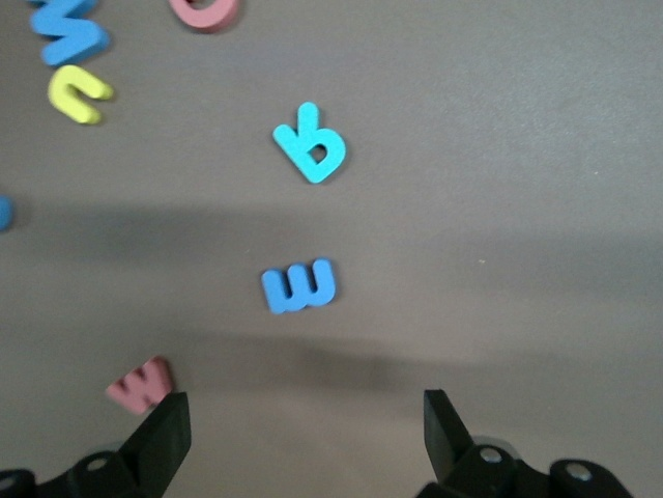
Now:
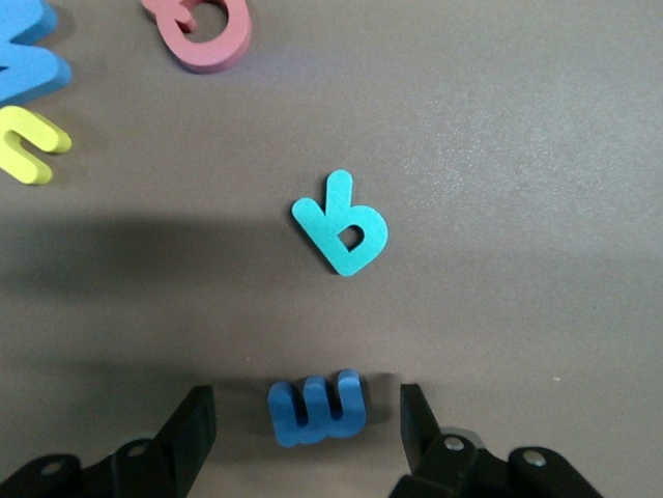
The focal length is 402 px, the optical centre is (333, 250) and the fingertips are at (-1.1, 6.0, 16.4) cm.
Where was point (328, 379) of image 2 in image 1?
[307, 263]
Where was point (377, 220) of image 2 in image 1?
[337, 139]
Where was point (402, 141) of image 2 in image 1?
[356, 78]
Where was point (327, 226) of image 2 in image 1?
[300, 146]
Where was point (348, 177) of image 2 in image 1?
[314, 108]
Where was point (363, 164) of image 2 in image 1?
[326, 97]
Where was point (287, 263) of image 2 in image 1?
[272, 174]
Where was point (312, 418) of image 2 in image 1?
[296, 292]
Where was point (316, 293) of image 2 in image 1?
[295, 197]
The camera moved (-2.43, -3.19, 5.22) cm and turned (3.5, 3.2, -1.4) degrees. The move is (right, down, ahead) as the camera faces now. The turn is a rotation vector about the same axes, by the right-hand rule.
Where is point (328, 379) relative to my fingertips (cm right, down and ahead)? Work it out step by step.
In image 1: (307, 263)
Lens distortion: small
With the camera's turn undone = (307, 263) rotated by (-3.5, -3.2, 1.4) degrees = (284, 287)
Disparity in y = 287 - 379 = -92 px
Pixels from centre = 287 - 250 = 37 px
Depth = (focal length × move down - pixels from centre × move ahead) / disparity = (402 × (-3.19) - 37 × 5.22) / (-92) = (-1282.38 - 193.14) / (-92) = -1475.52 / (-92) = 16.0 cm
Right of the camera = (x - centre x) × depth / focal length = (328 - 333) × 16.0 / 402 = -0.2 cm
Down from the camera = (y - centre y) × depth / focal length = (379 - 250) × 16.0 / 402 = 5.1 cm
Offset = (right, down, depth) - fingertips = (-0.2, 5.1, 16.0) - (-1.1, 6.0, 16.4) = (0.9, -0.9, -0.4) cm
Between the fingers? yes
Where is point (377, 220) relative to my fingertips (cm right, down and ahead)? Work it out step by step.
In image 1: (337, 139)
Lens distortion: small
With the camera's turn undone = (337, 139) rotated by (-3.5, -3.2, 1.4) degrees = (317, 165)
Disparity in x = 317 - 377 = -60 px
Pixels from centre = 317 - 333 = -16 px
Depth = (focal length × move right - pixels from centre × move ahead) / disparity = (402 × (-2.43) - (-16) × 5.22) / (-60) = (-976.86 - (-83.52)) / (-60) = -893.34 / (-60) = 14.9 cm
Right of the camera = (x - centre x) × depth / focal length = (377 - 333) × 14.9 / 402 = 1.6 cm
Down from the camera = (y - centre y) × depth / focal length = (220 - 250) × 14.9 / 402 = -1.1 cm
Offset = (right, down, depth) - fingertips = (1.6, -1.1, 14.9) - (-1.1, 6.0, 16.4) = (2.7, -7.1, -1.5) cm
Between the fingers? no
